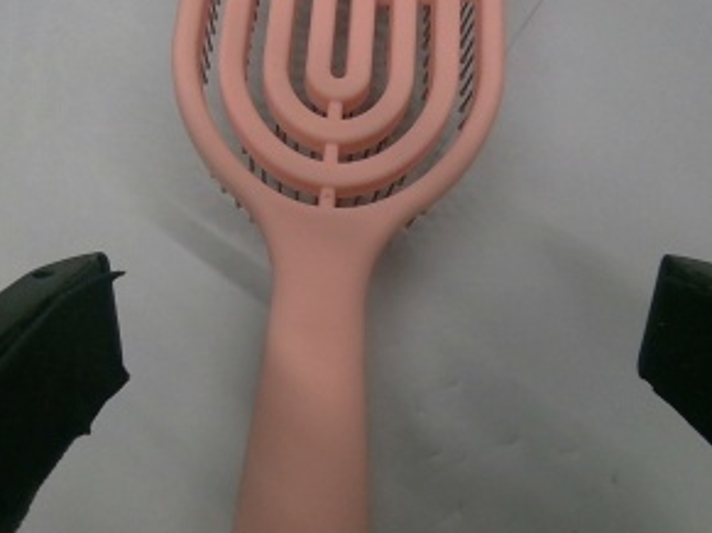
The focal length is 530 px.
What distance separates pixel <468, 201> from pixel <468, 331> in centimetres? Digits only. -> 3.5
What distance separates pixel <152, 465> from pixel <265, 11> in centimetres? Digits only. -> 13.1
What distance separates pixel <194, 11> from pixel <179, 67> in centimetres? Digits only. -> 1.5
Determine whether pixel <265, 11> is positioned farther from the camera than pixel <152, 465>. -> yes
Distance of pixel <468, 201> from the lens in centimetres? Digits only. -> 14.3
